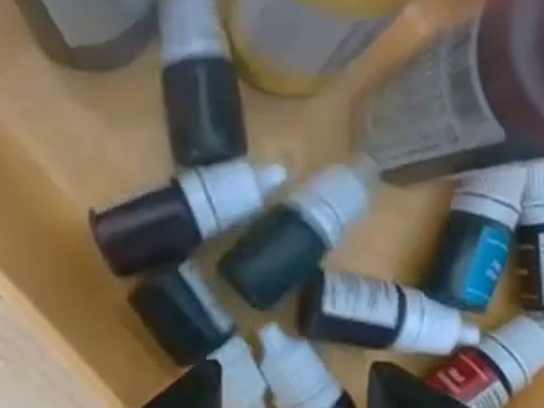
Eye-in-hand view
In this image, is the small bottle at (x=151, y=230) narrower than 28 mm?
Yes.
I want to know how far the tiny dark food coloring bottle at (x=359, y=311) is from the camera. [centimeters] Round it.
Depth: 14 cm.
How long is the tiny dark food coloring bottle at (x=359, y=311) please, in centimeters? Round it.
Best guess, 5 cm.
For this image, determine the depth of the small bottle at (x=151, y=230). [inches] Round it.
I'd say 6 in.
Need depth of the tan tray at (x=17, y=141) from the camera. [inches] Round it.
The camera is 6 in from the tan tray at (x=17, y=141).
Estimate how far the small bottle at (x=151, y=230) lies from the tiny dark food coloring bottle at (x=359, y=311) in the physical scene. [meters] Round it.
I get 0.05 m.
